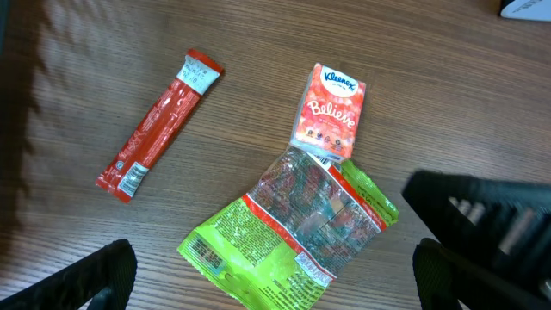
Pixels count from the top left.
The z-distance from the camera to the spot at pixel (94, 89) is 25 cm.
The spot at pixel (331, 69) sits 24 cm from the camera.
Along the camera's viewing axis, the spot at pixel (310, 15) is 26 cm out.
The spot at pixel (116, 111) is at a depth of 25 cm.
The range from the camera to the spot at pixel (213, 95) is 26 cm.
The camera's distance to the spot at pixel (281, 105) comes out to 27 cm.
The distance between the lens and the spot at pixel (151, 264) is 27 cm.
